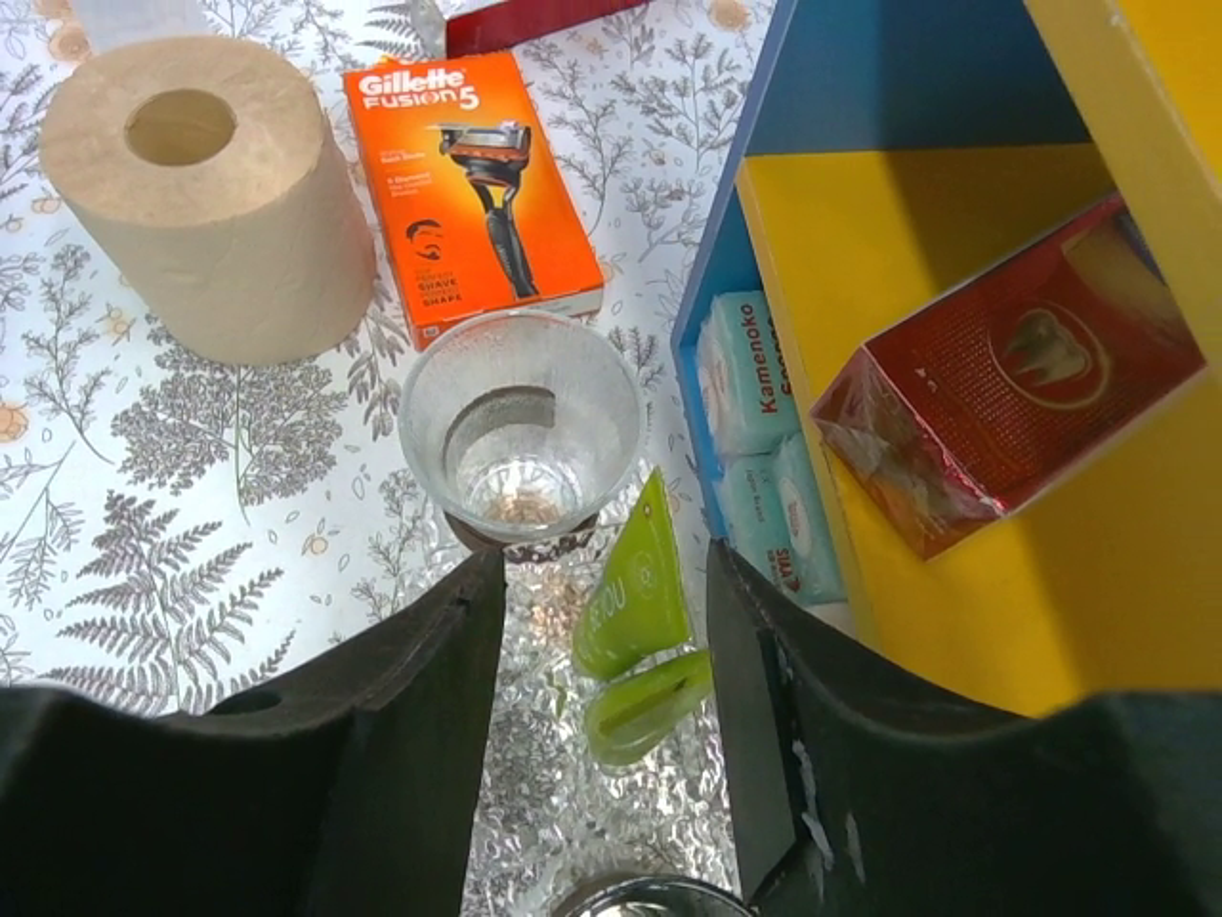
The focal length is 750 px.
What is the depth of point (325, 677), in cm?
8.3
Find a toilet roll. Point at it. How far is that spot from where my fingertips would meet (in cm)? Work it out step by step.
Where the fingertips would meet: at (604, 563), depth ≈ 14.9 cm
Toilet roll: at (193, 134), depth ≈ 31.2 cm
Ahead = object depth − fingertip depth = 31.2 − 14.9 = 16.3 cm
Right of the fingertips ≈ -17.4 cm
Down from the fingertips ≈ -15.9 cm
Distance = √(ahead² + right² + down²) = √(16.3² + (-17.4)² + (-15.9)²) = 28.7 cm
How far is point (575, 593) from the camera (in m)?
0.344
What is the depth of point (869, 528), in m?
0.217
